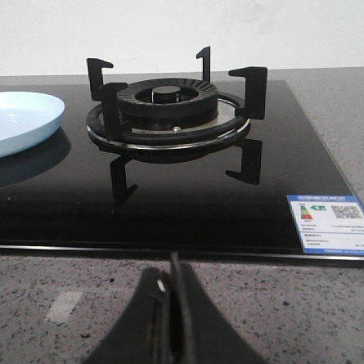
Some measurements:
Q: Identify whether the blue label at x=335, y=223 is left or right of the gripper in the image.
A: Right.
Q: If the hand keeps moving straight where it points, how far until the fingertips are level with the blue label at x=335, y=223?
A: 13.1 cm.
